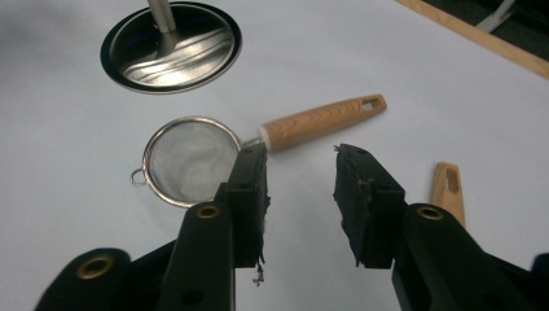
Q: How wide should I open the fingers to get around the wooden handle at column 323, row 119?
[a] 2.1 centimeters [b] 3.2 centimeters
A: a
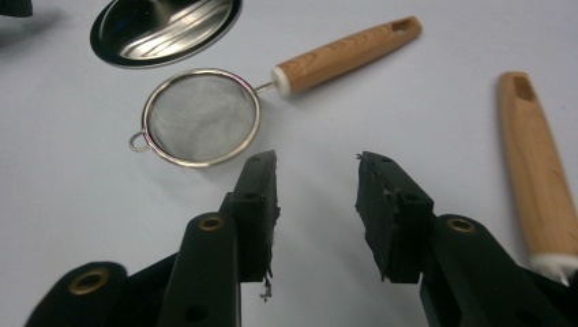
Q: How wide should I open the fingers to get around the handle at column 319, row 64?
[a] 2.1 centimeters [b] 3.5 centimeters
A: a
